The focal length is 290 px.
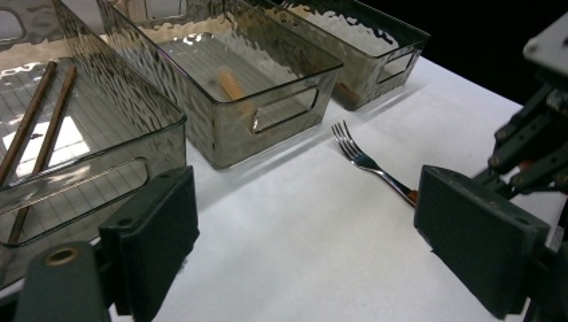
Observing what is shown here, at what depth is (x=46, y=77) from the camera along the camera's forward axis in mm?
308

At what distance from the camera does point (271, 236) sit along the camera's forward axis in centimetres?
23.3

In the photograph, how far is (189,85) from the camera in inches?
9.32

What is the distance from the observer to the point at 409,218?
270 millimetres

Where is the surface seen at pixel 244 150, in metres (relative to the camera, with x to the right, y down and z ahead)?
(-0.037, -0.010, 0.273)

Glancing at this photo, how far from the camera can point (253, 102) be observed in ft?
0.77

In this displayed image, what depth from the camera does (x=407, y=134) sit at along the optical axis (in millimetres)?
363

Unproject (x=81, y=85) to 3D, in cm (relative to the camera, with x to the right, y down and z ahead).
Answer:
(-22.3, -8.4, 31.7)

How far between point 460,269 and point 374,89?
32.7cm

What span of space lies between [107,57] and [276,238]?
217mm

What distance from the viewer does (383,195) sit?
0.28 m

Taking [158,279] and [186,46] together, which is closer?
[158,279]

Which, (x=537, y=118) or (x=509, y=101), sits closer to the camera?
(x=537, y=118)

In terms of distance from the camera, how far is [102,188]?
0.23 meters

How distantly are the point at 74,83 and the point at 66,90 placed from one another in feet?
0.07

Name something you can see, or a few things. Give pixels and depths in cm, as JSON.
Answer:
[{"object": "fork", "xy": [365, 161], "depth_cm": 30.9}]

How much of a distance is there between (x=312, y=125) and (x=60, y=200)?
9.61 inches
